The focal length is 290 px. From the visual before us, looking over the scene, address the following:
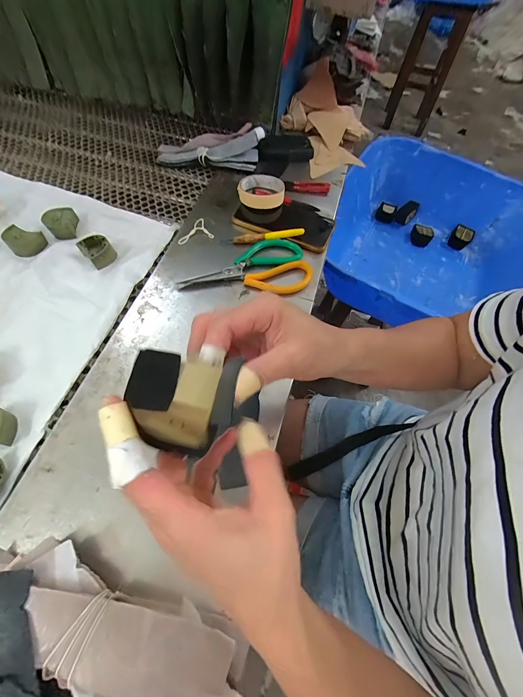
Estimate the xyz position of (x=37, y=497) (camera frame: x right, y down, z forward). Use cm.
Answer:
(-21.7, 14.5, 28.2)

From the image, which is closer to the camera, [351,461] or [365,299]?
[351,461]

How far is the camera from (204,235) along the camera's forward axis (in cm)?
46.5

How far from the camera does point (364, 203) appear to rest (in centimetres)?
85.4

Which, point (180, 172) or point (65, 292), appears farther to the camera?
point (180, 172)

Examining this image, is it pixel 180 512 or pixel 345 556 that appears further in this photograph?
pixel 345 556

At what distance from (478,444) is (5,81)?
3.303ft

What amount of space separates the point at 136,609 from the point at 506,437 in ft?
0.965

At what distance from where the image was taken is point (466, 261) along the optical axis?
33.50 inches

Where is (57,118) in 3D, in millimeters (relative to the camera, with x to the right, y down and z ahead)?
(-438, -494, 625)

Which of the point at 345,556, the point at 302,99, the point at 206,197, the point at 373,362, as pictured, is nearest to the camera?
the point at 373,362

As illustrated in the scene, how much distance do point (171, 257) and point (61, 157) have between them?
36.2cm

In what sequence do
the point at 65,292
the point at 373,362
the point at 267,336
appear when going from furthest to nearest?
1. the point at 65,292
2. the point at 373,362
3. the point at 267,336

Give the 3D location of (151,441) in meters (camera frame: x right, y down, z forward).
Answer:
(-0.074, 0.062, 0.194)

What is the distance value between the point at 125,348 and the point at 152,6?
1.811 feet

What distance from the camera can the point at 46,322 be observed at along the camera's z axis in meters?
0.391

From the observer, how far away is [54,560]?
0.779ft

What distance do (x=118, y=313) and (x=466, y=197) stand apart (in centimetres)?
96.3

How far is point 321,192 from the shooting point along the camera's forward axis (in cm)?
53.7

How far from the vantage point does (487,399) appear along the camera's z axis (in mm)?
221

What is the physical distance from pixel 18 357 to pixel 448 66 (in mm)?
2567

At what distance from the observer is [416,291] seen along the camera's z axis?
31.15 inches

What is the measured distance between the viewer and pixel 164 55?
1.699ft
